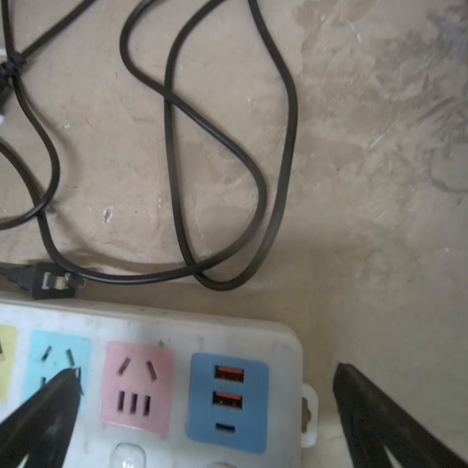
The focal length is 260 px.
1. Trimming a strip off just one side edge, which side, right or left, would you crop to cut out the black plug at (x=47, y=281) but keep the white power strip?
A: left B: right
A
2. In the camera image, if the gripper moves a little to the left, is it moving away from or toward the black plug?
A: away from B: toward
B
